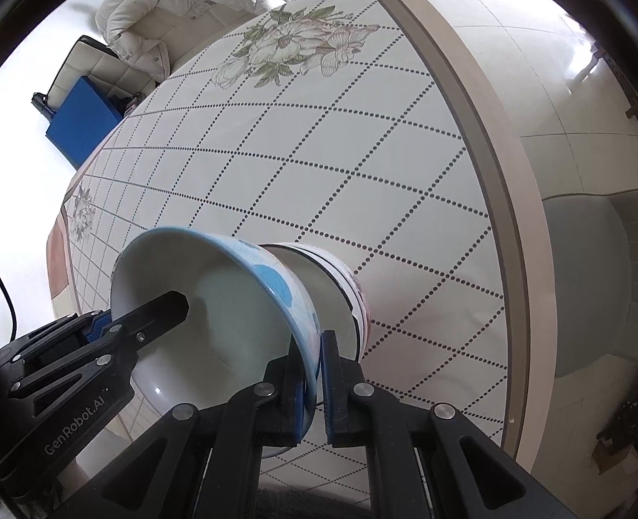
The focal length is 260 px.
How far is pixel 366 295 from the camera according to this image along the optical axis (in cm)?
21.9

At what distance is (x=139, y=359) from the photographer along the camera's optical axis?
0.12 metres

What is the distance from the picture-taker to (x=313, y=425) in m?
0.25

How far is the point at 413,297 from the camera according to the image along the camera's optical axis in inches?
8.10

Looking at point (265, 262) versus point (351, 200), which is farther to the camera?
point (351, 200)

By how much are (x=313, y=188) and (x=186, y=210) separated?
15.9 centimetres

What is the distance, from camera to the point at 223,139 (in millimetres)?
253

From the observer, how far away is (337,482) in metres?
0.25

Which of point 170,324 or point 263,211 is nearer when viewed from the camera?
point 170,324

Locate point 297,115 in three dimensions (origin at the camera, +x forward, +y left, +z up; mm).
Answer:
(224, 20, 138)

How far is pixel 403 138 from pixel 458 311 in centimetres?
15.0

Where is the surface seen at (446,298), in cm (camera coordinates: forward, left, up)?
(19.7, -10.5, -3.1)

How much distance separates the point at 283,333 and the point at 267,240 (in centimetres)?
11.5

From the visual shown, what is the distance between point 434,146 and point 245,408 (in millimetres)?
218

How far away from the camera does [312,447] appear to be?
0.25 m

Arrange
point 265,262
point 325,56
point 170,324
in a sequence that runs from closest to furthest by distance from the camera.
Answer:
point 265,262 < point 170,324 < point 325,56

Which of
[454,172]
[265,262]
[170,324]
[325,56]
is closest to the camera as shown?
[265,262]

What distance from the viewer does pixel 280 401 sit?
75 millimetres

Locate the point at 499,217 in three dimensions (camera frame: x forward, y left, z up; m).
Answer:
(0.176, -0.148, 0.036)

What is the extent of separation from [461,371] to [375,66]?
0.29 metres

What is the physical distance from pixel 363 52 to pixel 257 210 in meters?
0.19

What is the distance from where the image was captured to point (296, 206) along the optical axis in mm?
233

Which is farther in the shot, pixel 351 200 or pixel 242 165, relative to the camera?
pixel 242 165
